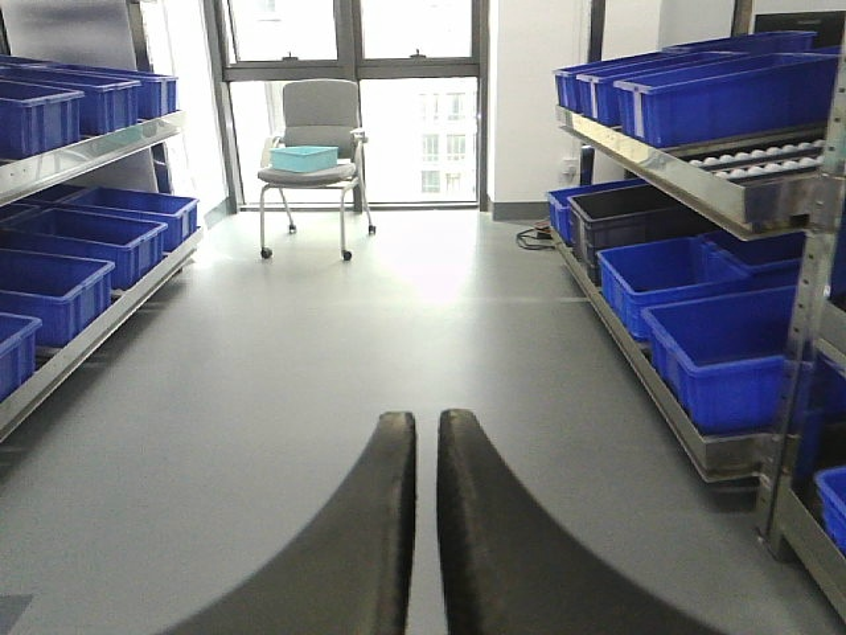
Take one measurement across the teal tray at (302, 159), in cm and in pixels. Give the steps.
Physical size ≈ 35.8 cm
Opposite edges: (270, 159), (337, 159)
Size in pixels = 337 - 270 = 67 px
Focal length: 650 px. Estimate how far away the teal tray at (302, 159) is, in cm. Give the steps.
Distance = focal length × physical size / size in pixels = 650 × 35.8 / 67 = 347.3 cm
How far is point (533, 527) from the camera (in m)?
0.079
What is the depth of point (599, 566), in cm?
7.0
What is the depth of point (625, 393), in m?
2.044
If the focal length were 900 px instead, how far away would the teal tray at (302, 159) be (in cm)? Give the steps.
Distance = focal length × physical size / size in pixels = 900 × 35.8 / 67 = 480.9 cm
